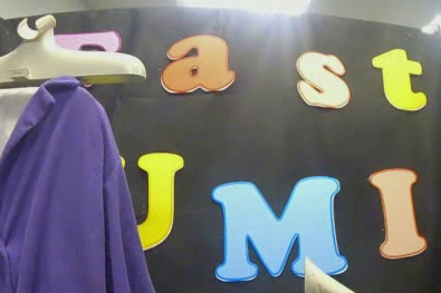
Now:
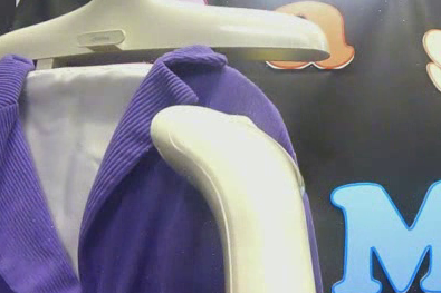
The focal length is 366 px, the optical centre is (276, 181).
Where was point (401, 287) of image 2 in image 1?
[275, 270]
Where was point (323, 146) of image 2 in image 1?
[207, 153]
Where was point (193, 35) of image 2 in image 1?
[68, 69]
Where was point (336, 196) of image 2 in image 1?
[216, 193]
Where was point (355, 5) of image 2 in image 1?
[241, 35]
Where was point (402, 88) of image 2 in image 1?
[276, 103]
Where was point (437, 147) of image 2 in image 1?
[307, 151]
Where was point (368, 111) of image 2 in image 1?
[244, 124]
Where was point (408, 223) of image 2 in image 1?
[277, 215]
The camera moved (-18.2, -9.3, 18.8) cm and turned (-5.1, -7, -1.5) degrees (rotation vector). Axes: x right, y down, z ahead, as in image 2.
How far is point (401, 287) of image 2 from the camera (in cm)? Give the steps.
In image 1: (275, 270)
Lens distortion: too large to triangulate
Estimated depth ≈ 77.3 cm
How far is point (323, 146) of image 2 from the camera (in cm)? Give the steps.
In image 1: (207, 153)
Lens distortion: too large to triangulate
Estimated depth ≈ 83.3 cm
